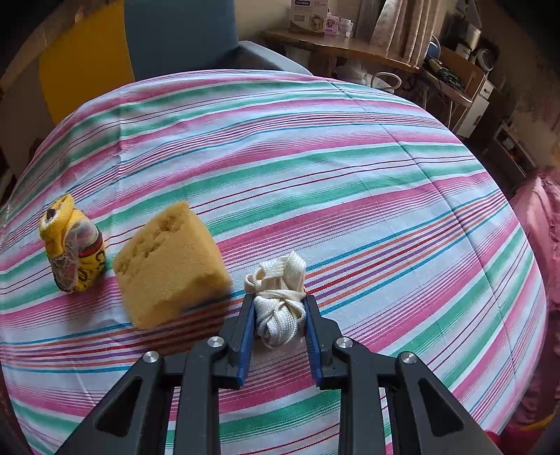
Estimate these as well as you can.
Input: distance camera point (177, 307)
Output: 10.7 cm
Input: What's the 3D distance point (451, 216) to point (177, 307)?
Output: 25.5 cm
Input: How far off is point (433, 369) from whoever took this picture?
Output: 10.6 cm
